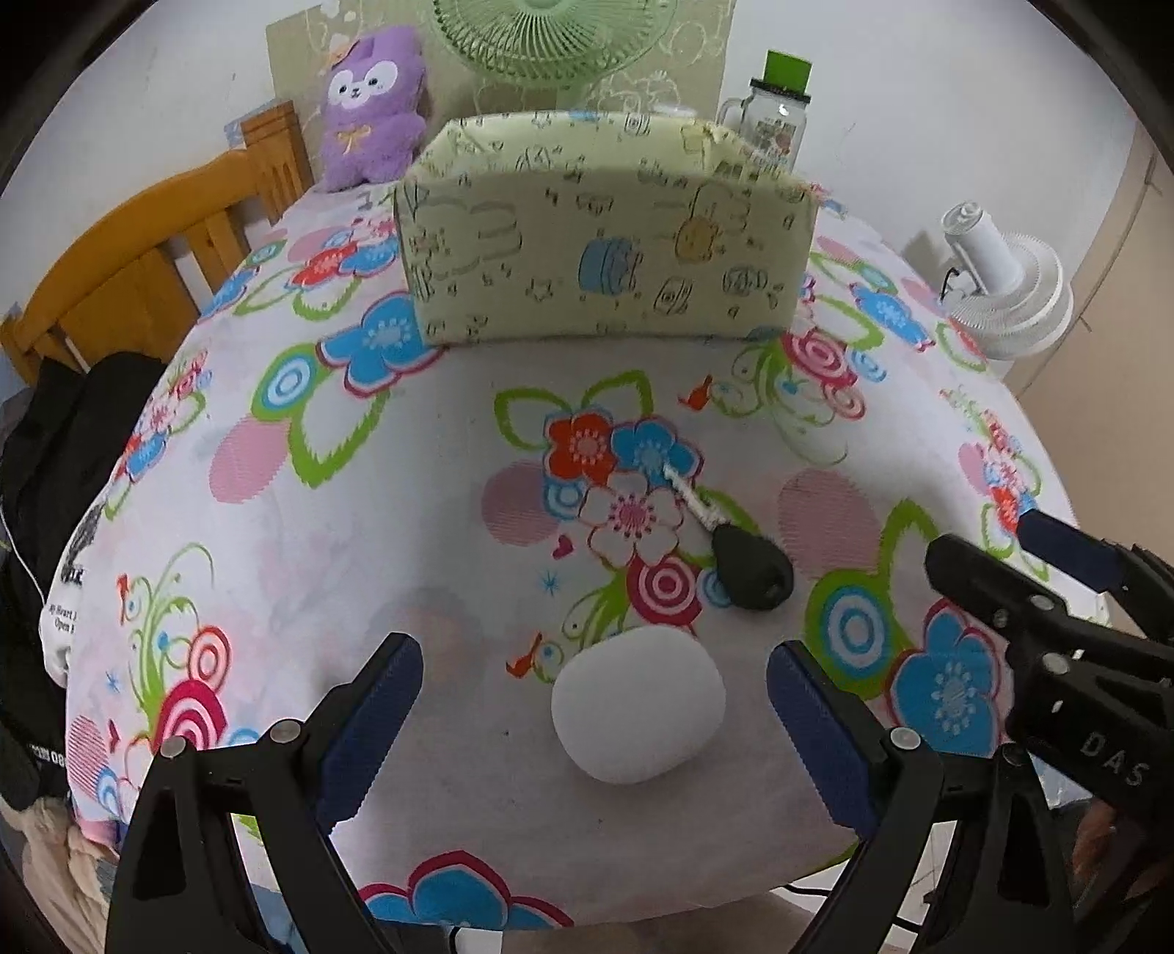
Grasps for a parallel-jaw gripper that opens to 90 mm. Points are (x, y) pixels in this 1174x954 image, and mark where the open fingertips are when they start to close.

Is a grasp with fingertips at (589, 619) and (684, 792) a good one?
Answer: Yes

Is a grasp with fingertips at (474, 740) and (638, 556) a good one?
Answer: No

